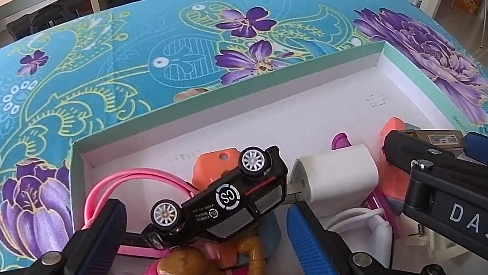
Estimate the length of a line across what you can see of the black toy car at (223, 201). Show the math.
Physical span ≈ 6.9 cm
Endpoints: (150, 246), (285, 165)
Apparent span = √((285 - 150)² + (246 - 165)²) = 157 px
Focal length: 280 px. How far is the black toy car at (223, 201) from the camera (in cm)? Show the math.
Depth = focal length × physical span / apparent span = 280 × 6.9 / 157 = 12.3 cm
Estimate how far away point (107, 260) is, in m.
0.080
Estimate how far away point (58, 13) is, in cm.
86.0
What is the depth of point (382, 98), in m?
0.212
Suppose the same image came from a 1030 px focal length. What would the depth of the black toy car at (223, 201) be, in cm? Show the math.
Depth = focal length × physical span / apparent span = 1030 × 6.9 / 157 = 45.3 cm
